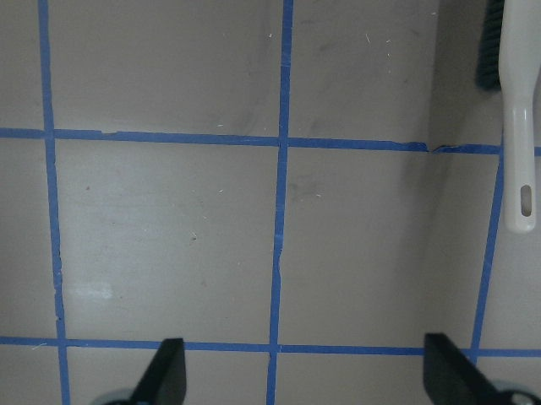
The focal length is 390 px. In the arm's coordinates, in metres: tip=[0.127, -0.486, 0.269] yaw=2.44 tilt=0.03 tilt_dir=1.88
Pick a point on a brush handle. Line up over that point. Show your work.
Brush handle: at (519, 63)
Spot straight below the gripper: (279, 227)
Error right in the image ≈ 0.215 m
Error up in the image ≈ 0.153 m
Image right, in the arm's axes = (cos(yaw), sin(yaw)) = (cos(2.44), sin(2.44)) = (-0.764, 0.645)
Image up, in the arm's axes = (-sin(yaw), cos(yaw)) = (-0.645, -0.764)
Move = error right * image right + error up * image up = 0.215 * (-0.764, 0.645) + 0.153 * (-0.645, -0.764) = (-0.263, 0.022) m
Target = tip + move = (0.127, -0.486) + (-0.263, 0.022) = (-0.136, -0.464) m
Length of the move = sqrt((-0.263)^2 + 0.022^2) = 0.264 m
Lined up before moving (within 0.02 m)? 0.264 >= 0.02, so no
